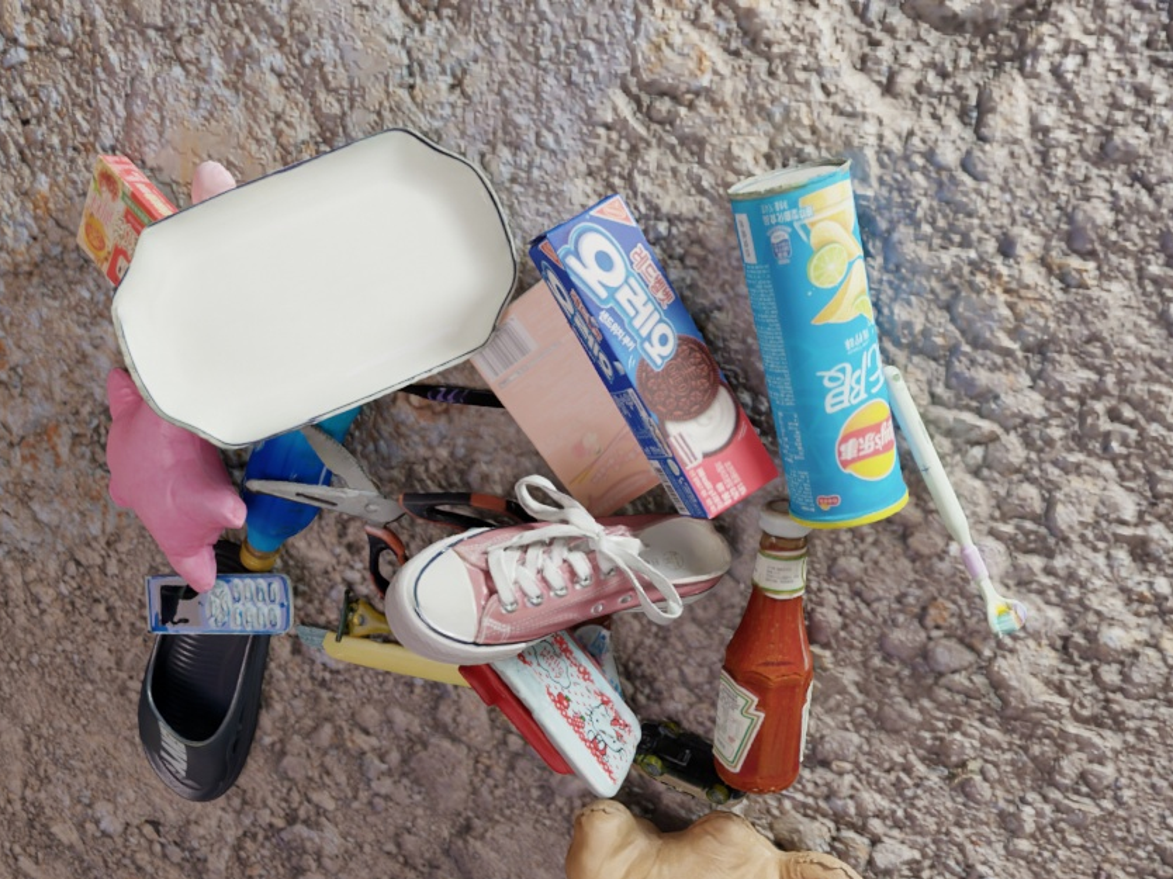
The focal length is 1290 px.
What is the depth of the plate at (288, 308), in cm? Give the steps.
Edge pixels: (124, 364), (504, 210)
True size parallel to the image plane ~ 27.1 cm
Size in pixels = sqrt((504 - 124)**2 + (364 - 210)**2) = 410 px
Depth = focal length * true size / size in pixels = 1290 * 27.1 / 410 = 85.3 cm
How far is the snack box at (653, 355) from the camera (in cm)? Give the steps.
Edge pixels: (569, 218), (736, 505)
True size parallel to the image plane ~ 20.9 cm
Size in pixels = sqrt((736 - 569)**2 + (505 - 218)**2) = 332 px
Depth = focal length * true size / size in pixels = 1290 * 20.9 / 332 = 81.2 cm
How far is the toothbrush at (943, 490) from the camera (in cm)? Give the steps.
Edge pixels: (883, 368), (1015, 633)
True size parallel to the image plane ~ 18.4 cm
Size in pixels = sqrt((1015 - 883)**2 + (633 - 368)**2) = 296 px
Depth = focal length * true size / size in pixels = 1290 * 18.4 / 296 = 80.2 cm
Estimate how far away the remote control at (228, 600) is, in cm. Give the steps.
Edge pixels: (146, 604), (293, 604)
True size parallel to the image plane ~ 11.8 cm
Size in pixels = 293 - 146 = 147 px
Depth = focal length * true size / size in pixels = 1290 * 11.8 / 147 = 103.6 cm
